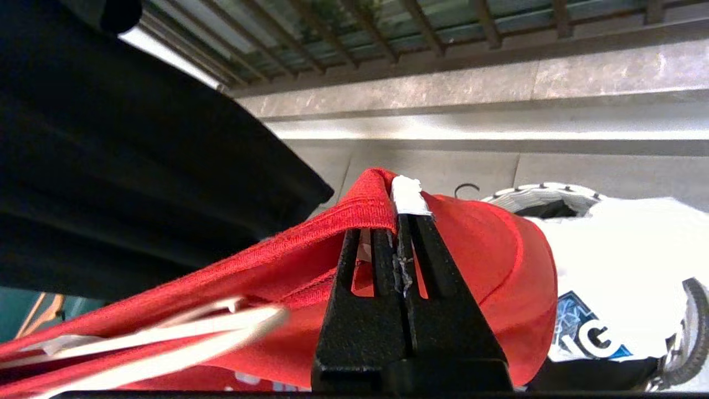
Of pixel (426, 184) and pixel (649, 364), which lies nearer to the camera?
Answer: pixel (649, 364)
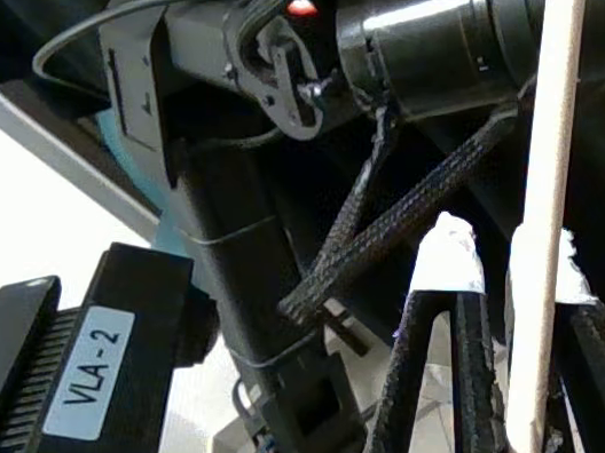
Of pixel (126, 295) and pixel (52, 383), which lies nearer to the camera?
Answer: pixel (52, 383)
